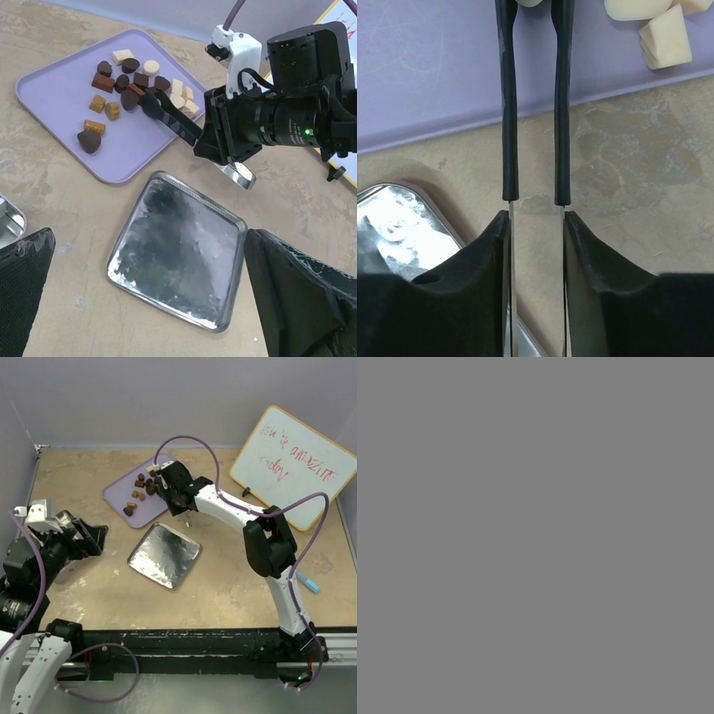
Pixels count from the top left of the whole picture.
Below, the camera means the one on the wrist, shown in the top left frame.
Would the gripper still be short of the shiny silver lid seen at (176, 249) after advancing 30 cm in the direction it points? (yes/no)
No.
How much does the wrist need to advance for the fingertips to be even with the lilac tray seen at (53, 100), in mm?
337
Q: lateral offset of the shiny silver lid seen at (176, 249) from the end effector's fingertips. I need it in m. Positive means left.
-0.013
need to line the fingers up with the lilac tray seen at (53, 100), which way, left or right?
left
